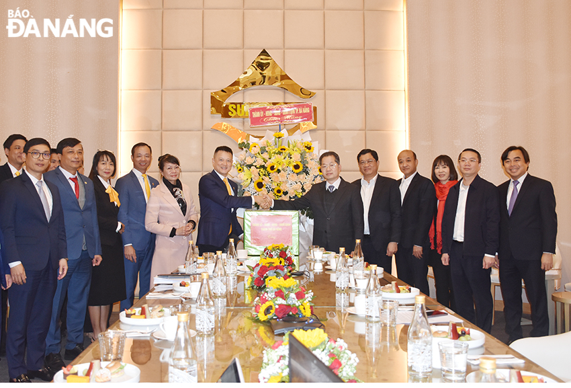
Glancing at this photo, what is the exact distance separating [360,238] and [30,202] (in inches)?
100

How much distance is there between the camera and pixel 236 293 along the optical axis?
7.02 feet

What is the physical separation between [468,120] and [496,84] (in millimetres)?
537

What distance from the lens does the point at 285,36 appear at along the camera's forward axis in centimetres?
546

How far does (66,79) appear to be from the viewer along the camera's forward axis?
5.19 m

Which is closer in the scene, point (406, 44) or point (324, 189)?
point (324, 189)

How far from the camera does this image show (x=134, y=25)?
534 cm

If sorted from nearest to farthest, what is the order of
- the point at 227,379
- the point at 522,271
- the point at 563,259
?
1. the point at 227,379
2. the point at 522,271
3. the point at 563,259

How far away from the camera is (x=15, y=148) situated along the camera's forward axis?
3592 millimetres

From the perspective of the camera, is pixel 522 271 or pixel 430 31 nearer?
pixel 522 271

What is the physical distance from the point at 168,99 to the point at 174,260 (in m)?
2.39

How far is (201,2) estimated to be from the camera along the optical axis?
5371 millimetres

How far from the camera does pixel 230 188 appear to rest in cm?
400

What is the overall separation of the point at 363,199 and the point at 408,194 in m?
0.43

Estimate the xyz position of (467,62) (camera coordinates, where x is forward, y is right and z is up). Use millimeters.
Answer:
(5199, 2211, 1596)

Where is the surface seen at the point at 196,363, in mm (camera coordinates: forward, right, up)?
(1097, -228, -433)

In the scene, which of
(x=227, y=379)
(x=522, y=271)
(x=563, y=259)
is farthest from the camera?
(x=563, y=259)

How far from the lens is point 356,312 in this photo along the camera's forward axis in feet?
5.64

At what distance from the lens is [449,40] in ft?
17.1

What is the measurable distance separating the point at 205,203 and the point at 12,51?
332cm

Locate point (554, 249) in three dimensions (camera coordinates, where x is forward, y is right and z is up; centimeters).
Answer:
(330, 207, -43)

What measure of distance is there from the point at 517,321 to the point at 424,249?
952mm
